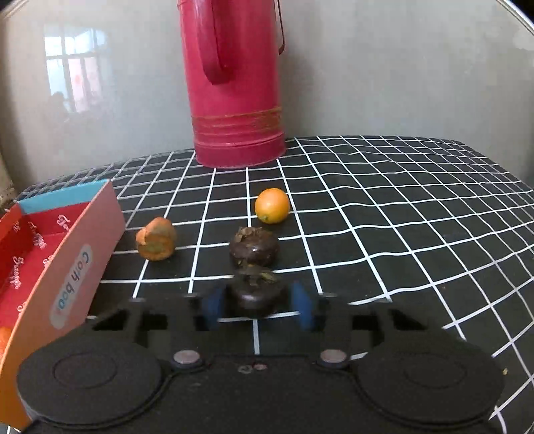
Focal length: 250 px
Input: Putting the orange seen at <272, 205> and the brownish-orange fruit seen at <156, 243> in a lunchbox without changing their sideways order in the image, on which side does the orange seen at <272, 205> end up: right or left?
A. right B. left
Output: A
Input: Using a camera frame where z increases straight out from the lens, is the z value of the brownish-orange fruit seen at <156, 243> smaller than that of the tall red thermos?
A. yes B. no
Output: A
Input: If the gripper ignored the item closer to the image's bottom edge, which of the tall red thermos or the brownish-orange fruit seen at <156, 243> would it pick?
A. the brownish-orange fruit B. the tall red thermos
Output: B
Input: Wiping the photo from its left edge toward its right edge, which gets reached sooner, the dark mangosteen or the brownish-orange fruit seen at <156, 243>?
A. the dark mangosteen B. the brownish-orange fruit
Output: B
